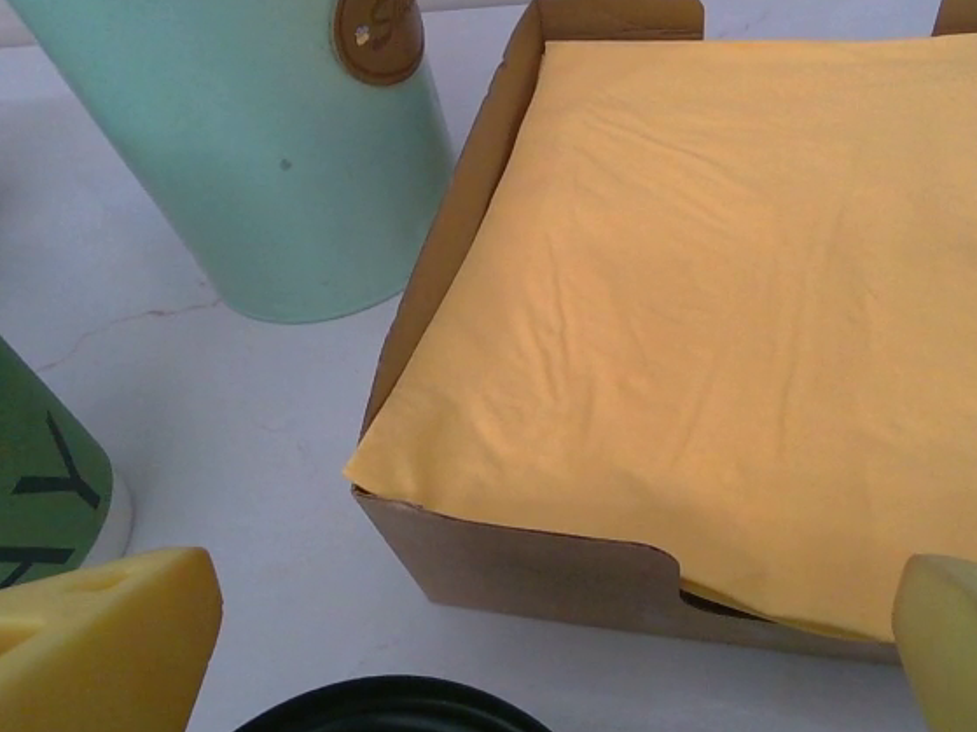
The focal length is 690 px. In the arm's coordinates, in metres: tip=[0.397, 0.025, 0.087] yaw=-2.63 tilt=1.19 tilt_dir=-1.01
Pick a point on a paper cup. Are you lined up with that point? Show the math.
Paper cup: at (35, 479)
Going straight down, the gripper lands at: (597, 715)
Gap right in the image ≈ -0.128 m
Gap up in the image ≈ 0.043 m
Image right, in the arm's axes = (cos(yaw), sin(yaw)) = (cos(-2.63), sin(-2.63)) = (-0.872, -0.490)
Image up, in the arm's axes = (-sin(yaw), cos(yaw)) = (0.490, -0.872)
Move = gap right × image right + gap up × image up = -0.128 × (-0.872, -0.490) + 0.043 × (0.490, -0.872) = (0.133, 0.025) m
Target = tip + move = (0.397, 0.025) + (0.133, 0.025) = (0.530, 0.050) m
Distance to move = √(0.133² + 0.025²) = 0.135 m
Lined up (within 0.02 m)? 0.135 ≥ 0.02, so no
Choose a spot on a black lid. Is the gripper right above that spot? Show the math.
Black lid: at (388, 720)
Going straight down, the gripper lands at: (597, 715)
Gap right in the image ≈ -0.032 m
Gap up in the image ≈ -0.010 m
Image right, in the arm's axes = (cos(yaw), sin(yaw)) = (cos(-2.63), sin(-2.63)) = (-0.872, -0.490)
Image up, in the arm's axes = (-sin(yaw), cos(yaw)) = (0.490, -0.872)
Move = gap right × image right + gap up × image up = -0.032 × (-0.872, -0.490) + (-0.010) × (0.490, -0.872) = (0.023, 0.024) m
Target = tip + move = (0.397, 0.025) + (0.023, 0.024) = (0.420, 0.049) m
Distance to move = √(0.023² + 0.024²) = 0.033 m
Lined up (within 0.02 m)? 0.033 ≥ 0.02, so no
